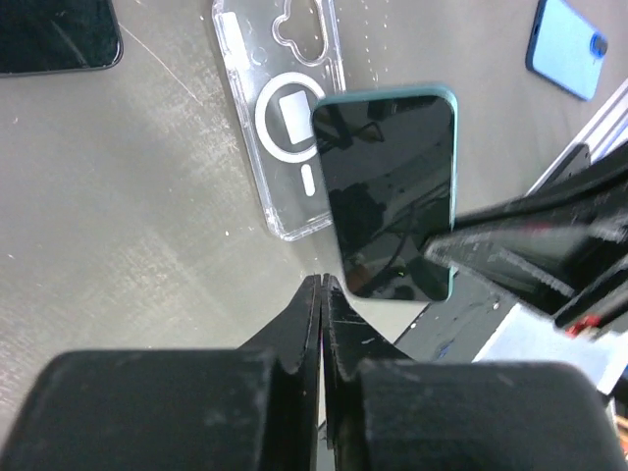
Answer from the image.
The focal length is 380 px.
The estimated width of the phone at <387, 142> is 69mm.
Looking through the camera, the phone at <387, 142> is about 193mm away.
